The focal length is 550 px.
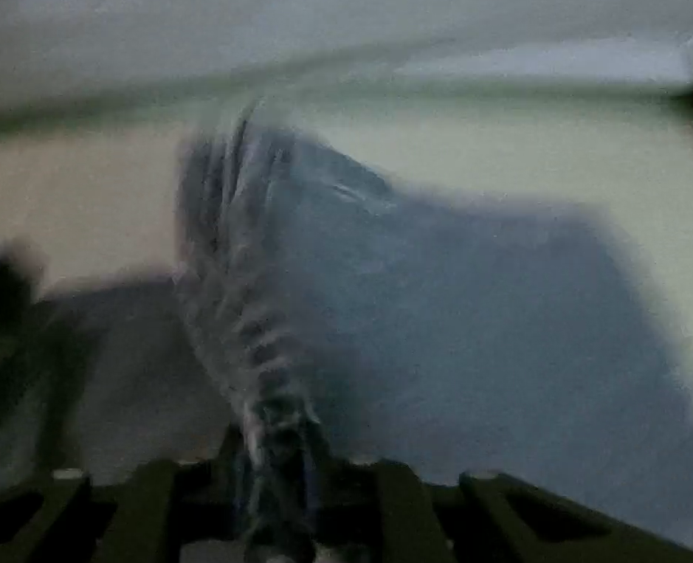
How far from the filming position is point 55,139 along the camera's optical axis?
387mm

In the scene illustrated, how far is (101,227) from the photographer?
0.307 m

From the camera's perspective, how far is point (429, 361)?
0.229 meters

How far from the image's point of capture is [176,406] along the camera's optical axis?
8.13 inches

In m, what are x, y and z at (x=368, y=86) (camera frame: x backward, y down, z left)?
(-0.465, -0.172, -0.022)

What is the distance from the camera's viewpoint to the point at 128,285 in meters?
0.250

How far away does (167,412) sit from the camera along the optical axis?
0.671 feet

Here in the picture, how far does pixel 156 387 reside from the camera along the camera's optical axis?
0.211 meters

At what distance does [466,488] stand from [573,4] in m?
0.448

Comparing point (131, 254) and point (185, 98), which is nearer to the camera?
point (131, 254)

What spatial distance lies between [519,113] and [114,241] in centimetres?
35.9

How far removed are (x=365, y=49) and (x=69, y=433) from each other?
0.353 meters

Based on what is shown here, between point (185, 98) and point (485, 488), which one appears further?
point (185, 98)

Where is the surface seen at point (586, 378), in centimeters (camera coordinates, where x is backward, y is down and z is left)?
(-22.2, 4.1, -10.6)

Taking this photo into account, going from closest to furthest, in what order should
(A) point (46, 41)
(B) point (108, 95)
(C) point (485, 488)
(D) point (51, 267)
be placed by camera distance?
(C) point (485, 488) → (D) point (51, 267) → (A) point (46, 41) → (B) point (108, 95)

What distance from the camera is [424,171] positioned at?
0.374 meters

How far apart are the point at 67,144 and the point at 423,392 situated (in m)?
0.333
